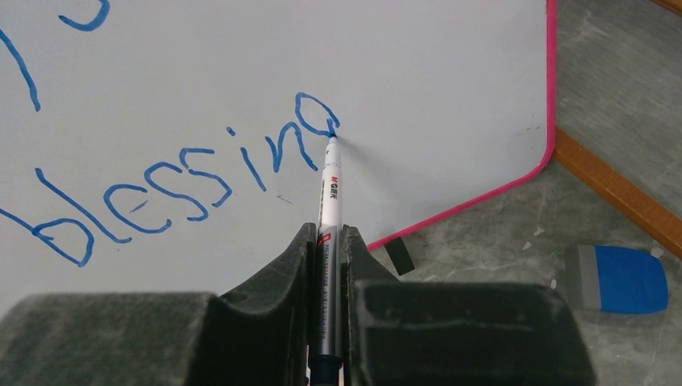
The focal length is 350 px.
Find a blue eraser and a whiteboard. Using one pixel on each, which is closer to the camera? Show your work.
Blue eraser: at (617, 281), depth ≈ 22.5 cm
Whiteboard: at (176, 100), depth ≈ 17.8 cm
Compare the depths: 17.8 < 22.5
Closer to the camera: whiteboard
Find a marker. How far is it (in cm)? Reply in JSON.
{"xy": [325, 361], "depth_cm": 9.9}
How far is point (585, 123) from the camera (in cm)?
28.3
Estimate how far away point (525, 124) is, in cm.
22.1
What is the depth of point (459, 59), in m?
0.192
